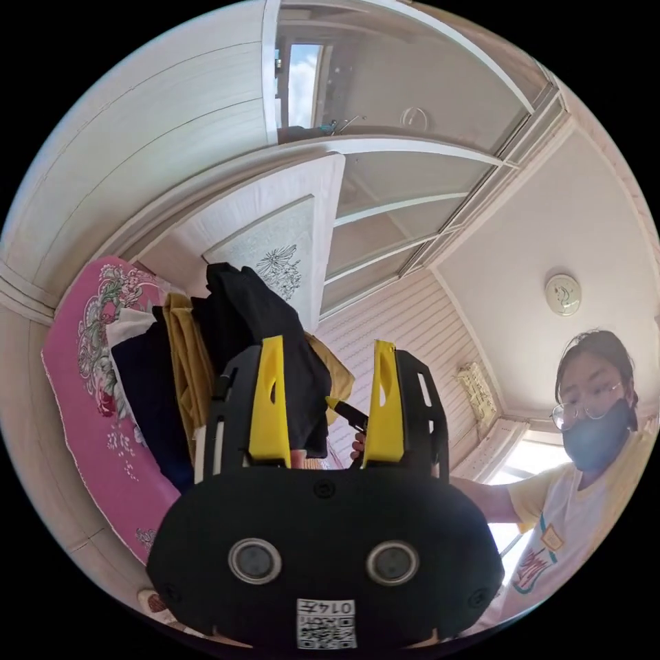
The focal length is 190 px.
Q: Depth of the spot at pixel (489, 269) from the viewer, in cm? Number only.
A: 241.7
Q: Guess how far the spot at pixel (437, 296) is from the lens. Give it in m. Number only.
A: 3.534
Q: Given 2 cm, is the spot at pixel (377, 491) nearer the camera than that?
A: nope
